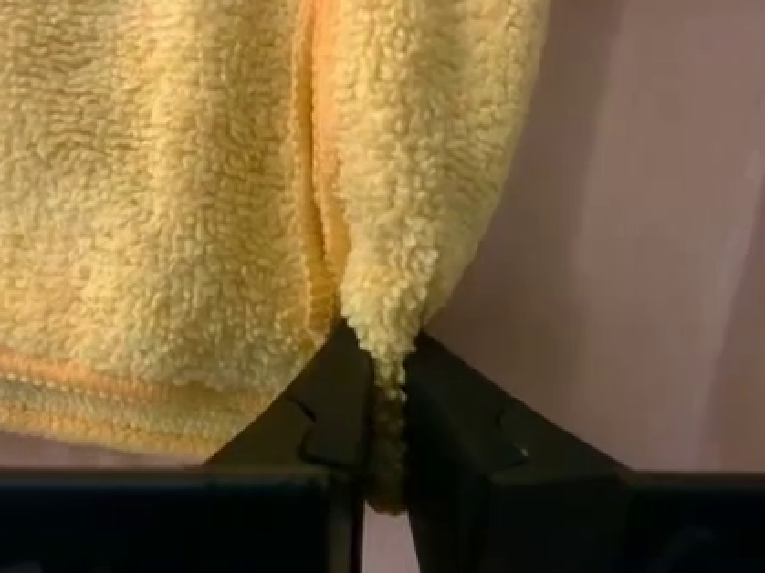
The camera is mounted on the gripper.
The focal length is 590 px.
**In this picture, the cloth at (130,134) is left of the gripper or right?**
left

